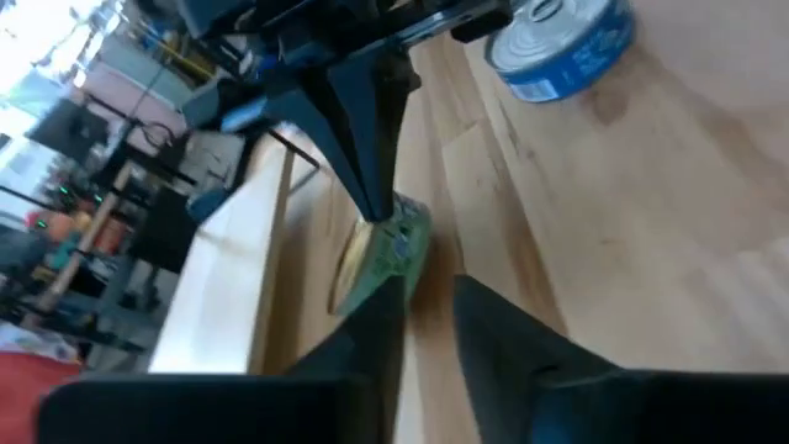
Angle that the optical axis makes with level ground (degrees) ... 36
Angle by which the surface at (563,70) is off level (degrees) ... 82
